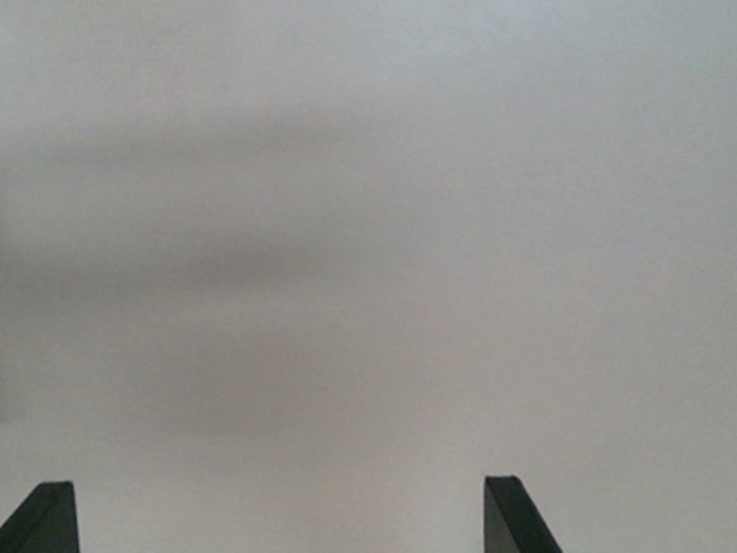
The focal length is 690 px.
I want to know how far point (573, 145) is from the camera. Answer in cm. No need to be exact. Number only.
58
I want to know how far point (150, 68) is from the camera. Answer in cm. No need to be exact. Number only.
56
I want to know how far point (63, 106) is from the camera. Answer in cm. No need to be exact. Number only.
57
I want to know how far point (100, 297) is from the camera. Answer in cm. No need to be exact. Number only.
63
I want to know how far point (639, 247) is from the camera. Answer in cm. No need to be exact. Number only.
61
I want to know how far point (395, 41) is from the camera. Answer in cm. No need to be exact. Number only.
56
